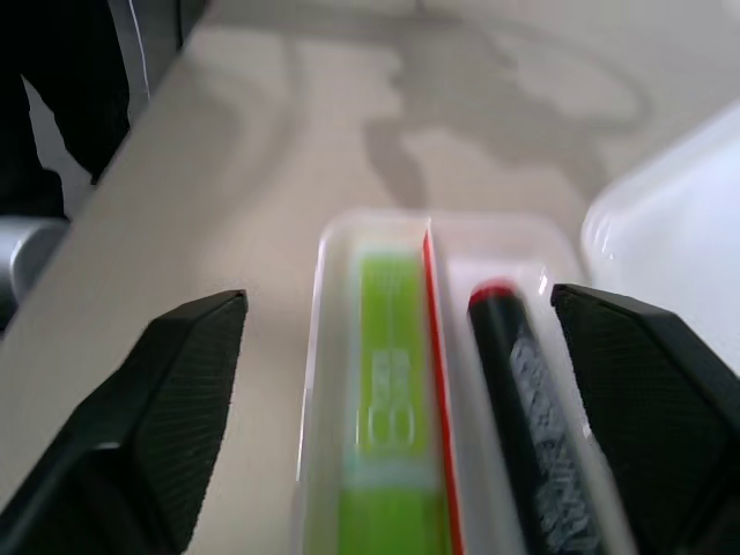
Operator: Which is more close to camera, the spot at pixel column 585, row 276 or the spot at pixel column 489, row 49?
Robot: The spot at pixel column 585, row 276
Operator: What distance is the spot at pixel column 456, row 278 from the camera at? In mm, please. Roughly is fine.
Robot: Approximately 169 millimetres
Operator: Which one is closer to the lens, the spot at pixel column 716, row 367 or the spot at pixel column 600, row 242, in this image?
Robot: The spot at pixel column 716, row 367
